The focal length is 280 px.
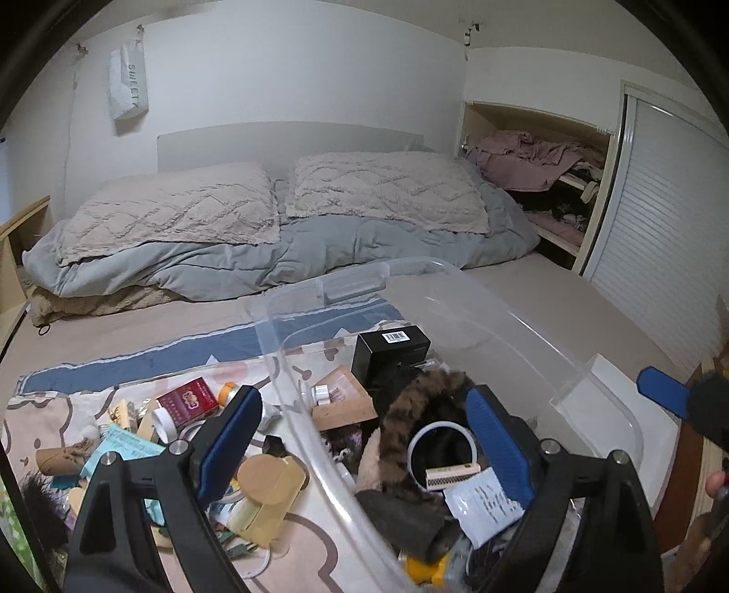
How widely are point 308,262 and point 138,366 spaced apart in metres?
0.468

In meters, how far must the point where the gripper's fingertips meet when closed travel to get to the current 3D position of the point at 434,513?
0.149

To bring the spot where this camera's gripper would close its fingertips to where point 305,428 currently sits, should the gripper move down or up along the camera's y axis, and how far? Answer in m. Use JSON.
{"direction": "down", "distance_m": 0.043}

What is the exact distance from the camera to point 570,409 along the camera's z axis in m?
0.228

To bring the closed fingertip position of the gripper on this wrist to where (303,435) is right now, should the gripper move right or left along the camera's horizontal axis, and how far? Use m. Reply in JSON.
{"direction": "left", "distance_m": 0.039}

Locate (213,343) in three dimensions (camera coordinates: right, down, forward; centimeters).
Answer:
(-28.3, 5.8, 47.8)

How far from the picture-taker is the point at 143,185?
578 mm

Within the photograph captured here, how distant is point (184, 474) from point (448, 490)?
0.743 feet

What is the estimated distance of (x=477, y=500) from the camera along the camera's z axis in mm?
196

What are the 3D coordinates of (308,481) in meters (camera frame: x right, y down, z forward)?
(-0.070, 0.217, 0.312)

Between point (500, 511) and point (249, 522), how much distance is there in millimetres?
265

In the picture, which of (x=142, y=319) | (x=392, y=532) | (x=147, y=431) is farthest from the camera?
(x=142, y=319)

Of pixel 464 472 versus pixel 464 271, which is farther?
pixel 464 271

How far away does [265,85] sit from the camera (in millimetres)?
737

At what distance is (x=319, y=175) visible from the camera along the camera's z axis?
2.492ft

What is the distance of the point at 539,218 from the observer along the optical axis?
103.0cm

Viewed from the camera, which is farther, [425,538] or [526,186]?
[526,186]

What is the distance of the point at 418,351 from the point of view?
39.8 cm

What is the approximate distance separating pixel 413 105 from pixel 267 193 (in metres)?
0.866

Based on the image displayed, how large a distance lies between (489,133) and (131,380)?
180.1cm

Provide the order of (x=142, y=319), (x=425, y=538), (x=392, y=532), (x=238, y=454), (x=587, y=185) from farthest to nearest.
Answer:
(x=587, y=185), (x=142, y=319), (x=392, y=532), (x=425, y=538), (x=238, y=454)

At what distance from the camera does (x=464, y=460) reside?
25.5 centimetres

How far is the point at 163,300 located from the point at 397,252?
65.3cm

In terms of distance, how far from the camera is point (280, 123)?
85.4cm

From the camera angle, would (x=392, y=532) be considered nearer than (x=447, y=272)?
Yes

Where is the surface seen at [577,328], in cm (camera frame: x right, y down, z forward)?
(60.3, 4.2, 61.7)

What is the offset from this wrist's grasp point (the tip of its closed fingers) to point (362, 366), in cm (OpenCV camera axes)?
(0.1, 3.7, 25.0)
